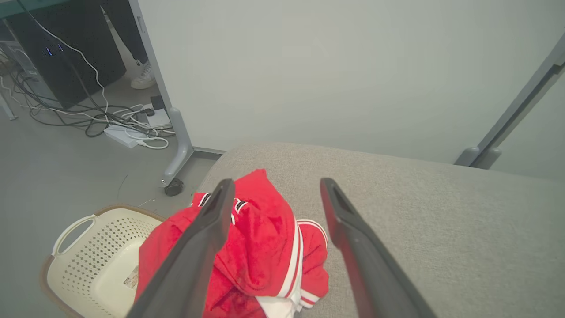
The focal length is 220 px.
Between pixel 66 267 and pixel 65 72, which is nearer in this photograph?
pixel 66 267

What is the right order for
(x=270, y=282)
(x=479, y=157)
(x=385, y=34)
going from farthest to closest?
1. (x=479, y=157)
2. (x=385, y=34)
3. (x=270, y=282)

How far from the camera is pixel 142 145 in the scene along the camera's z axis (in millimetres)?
978

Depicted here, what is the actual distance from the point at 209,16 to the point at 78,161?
861 millimetres

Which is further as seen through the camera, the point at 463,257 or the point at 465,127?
the point at 465,127

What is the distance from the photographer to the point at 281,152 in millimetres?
406

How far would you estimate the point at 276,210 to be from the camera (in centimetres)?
22.0

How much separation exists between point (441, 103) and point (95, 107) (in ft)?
5.336

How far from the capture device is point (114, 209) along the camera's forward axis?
0.558 m

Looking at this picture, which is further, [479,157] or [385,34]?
[479,157]

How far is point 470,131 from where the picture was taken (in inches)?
23.16

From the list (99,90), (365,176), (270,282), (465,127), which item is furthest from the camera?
(99,90)

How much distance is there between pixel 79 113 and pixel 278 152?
136.8cm

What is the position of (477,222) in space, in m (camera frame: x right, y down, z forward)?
(0.265, 0.073, 0.283)

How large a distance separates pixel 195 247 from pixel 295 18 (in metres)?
0.559

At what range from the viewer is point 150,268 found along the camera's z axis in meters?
0.185

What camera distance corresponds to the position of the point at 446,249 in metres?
0.254

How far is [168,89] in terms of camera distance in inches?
26.72

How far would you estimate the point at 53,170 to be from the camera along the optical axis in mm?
851

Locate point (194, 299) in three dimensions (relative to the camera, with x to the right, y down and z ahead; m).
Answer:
(-0.025, 0.037, 0.060)

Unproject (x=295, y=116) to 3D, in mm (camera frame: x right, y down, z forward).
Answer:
(42, -159, 661)

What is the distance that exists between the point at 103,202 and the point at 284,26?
2.724ft

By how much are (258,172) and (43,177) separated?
1075 mm
